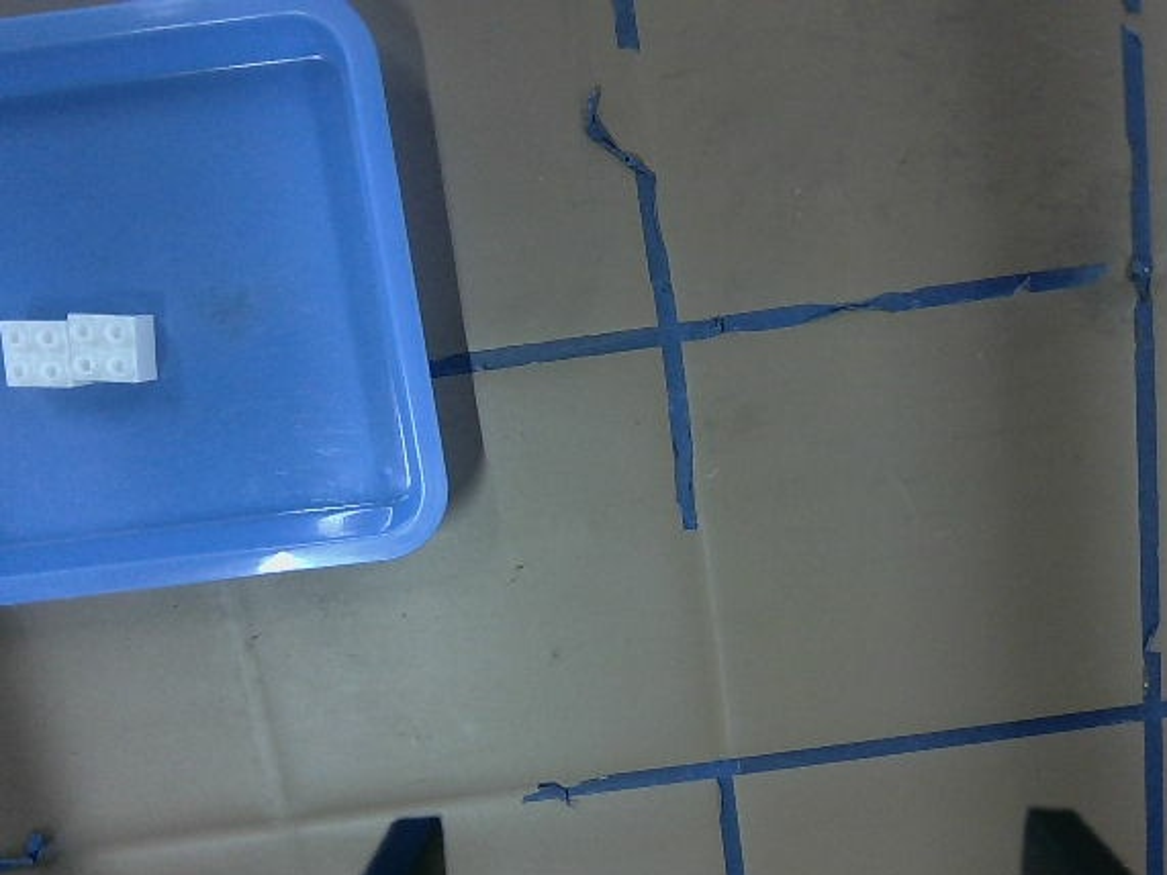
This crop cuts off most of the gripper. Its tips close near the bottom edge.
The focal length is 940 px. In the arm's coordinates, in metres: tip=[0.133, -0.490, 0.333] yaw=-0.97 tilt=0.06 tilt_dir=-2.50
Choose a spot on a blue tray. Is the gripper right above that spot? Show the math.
Blue tray: at (197, 174)
Going straight down, the gripper lands at: (681, 505)
Error right in the image ≈ -0.232 m
Error up in the image ≈ 0.169 m
Image right, in the arm's axes = (cos(yaw), sin(yaw)) = (cos(-0.97), sin(-0.97)) = (0.565, -0.825)
Image up, in the arm's axes = (-sin(yaw), cos(yaw)) = (0.825, 0.565)
Move = error right × image right + error up × image up = -0.232 × (0.565, -0.825) + 0.169 × (0.825, 0.565) = (0.008, 0.287) m
Target = tip + move = (0.133, -0.490) + (0.008, 0.287) = (0.141, -0.203) m
Length of the move = √(0.008² + 0.287²) = 0.287 m
Lined up (within 0.02 m)? 0.287 ≥ 0.02, so no
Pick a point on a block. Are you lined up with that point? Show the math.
Block: at (111, 348)
Going straight down, the gripper lands at: (681, 505)
Error right in the image ≈ -0.273 m
Error up in the image ≈ 0.086 m
Image right, in the arm's axes = (cos(yaw), sin(yaw)) = (cos(-0.97), sin(-0.97)) = (0.565, -0.825)
Image up, in the arm's axes = (-sin(yaw), cos(yaw)) = (0.825, 0.565)
Move = error right × image right + error up × image up = -0.273 × (0.565, -0.825) + 0.086 × (0.825, 0.565) = (-0.083, 0.274) m
Target = tip + move = (0.133, -0.490) + (-0.083, 0.274) = (0.050, -0.216) m
Length of the move = √((-0.083)² + 0.274²) = 0.286 m
Lined up (within 0.02 m)? 0.286 ≥ 0.02, so no
